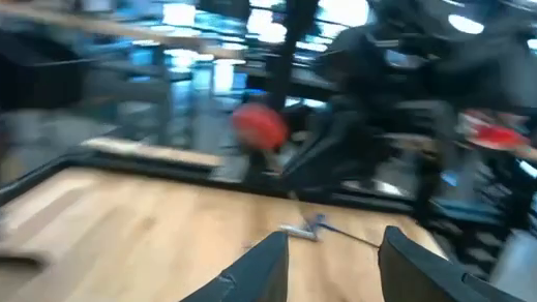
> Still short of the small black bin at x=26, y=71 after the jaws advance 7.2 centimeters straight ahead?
yes
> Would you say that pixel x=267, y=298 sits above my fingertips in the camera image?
no
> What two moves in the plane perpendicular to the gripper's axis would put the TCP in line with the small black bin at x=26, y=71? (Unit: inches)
8.8 left, then 2.1 up
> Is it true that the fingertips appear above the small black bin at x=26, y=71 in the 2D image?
no
